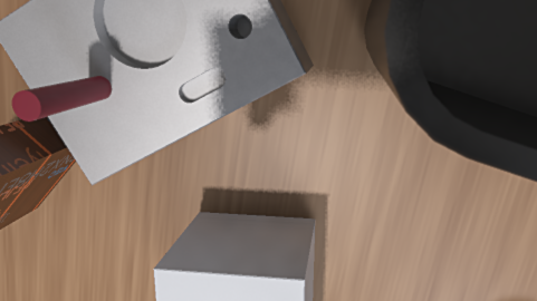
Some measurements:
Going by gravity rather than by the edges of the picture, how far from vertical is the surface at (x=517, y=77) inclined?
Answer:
roughly 90 deg
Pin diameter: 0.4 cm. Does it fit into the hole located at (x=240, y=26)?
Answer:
yes
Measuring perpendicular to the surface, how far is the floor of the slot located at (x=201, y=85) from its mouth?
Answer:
roughly 0.4 cm
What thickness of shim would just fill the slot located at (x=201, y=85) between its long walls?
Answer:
roughly 0.8 cm
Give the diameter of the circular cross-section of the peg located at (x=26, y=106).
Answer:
roughly 0.9 cm
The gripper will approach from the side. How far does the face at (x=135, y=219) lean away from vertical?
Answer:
roughly 90 deg
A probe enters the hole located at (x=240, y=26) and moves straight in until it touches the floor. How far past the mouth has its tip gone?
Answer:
roughly 1.4 cm
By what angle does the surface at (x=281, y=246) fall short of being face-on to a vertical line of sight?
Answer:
roughly 90 deg
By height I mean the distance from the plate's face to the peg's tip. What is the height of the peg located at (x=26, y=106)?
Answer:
roughly 4.3 cm
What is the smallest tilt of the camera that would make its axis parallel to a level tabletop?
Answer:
roughly 72 deg
